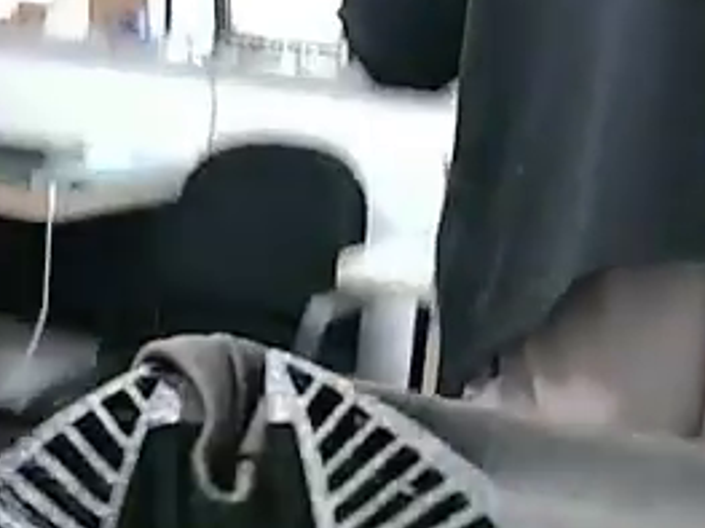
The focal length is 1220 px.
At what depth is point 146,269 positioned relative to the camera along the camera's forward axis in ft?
7.023

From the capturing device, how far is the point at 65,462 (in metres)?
0.107

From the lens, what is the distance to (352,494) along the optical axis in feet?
0.340

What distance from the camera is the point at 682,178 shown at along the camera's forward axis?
24.82 inches

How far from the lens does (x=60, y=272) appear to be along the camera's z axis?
2225mm

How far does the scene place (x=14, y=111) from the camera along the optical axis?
2.495 meters

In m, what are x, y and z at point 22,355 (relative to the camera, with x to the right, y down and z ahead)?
(-0.619, 0.171, 2.277)

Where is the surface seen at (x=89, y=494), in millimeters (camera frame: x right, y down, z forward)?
(-22, 19, 104)

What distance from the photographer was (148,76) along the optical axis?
2363mm

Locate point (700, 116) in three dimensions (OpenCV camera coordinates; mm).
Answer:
(175, -75, 624)

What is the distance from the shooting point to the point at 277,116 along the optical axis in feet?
7.354

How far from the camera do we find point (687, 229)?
0.633 metres
